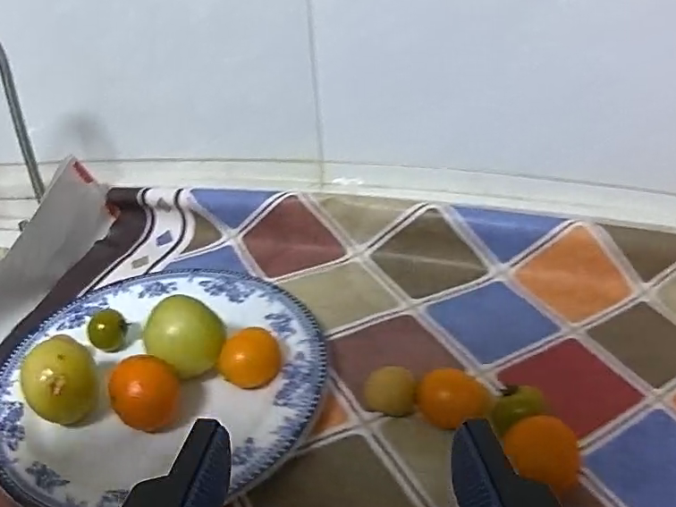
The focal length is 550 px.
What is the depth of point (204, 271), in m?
0.40
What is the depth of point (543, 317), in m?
0.35
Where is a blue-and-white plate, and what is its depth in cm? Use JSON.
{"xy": [47, 473], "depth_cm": 25.6}
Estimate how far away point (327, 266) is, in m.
0.42
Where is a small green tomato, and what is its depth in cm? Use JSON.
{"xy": [519, 406], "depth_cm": 26.3}
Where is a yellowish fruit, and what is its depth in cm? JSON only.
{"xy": [389, 390], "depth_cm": 28.7}
